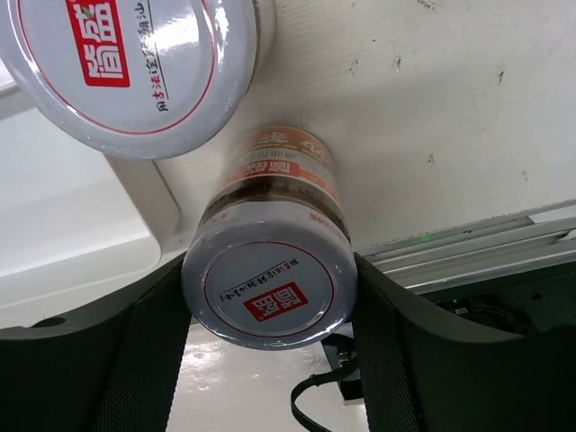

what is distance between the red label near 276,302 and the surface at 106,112 approx 0.08 m
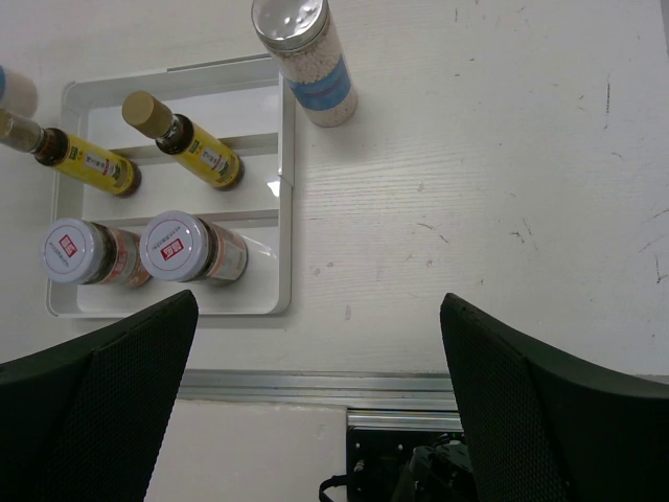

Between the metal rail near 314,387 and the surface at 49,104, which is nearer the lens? It looks like the metal rail near 314,387 is nearer.
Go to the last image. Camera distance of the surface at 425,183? Looks like 0.41 m.
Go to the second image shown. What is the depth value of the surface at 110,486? It's 0.10 m away.
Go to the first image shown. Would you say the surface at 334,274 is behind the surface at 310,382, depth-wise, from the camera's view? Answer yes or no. no
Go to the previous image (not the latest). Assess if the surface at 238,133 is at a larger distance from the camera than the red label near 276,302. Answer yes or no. yes
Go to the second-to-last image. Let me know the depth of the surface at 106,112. It's about 0.09 m away.
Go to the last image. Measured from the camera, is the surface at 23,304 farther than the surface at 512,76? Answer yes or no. yes
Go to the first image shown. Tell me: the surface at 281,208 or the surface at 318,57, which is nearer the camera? Closer: the surface at 281,208
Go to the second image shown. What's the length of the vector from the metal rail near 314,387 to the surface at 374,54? Somewhere around 0.35 m.
